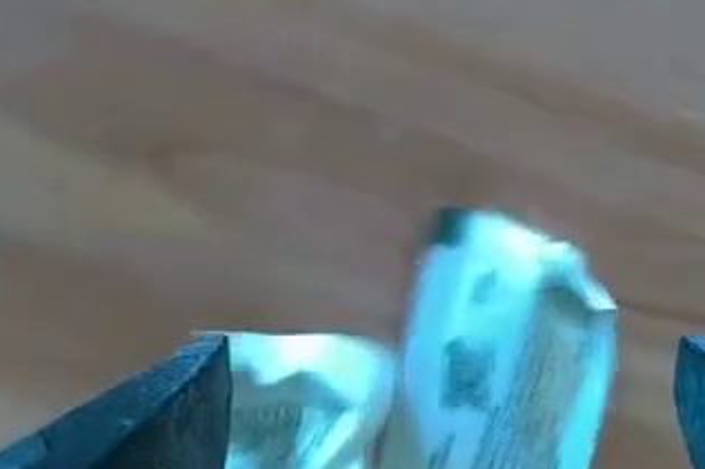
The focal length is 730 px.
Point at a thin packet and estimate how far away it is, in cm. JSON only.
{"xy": [510, 334], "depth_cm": 11.7}
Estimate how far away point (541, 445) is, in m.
0.127
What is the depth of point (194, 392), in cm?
9.0
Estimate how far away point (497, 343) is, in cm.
11.7
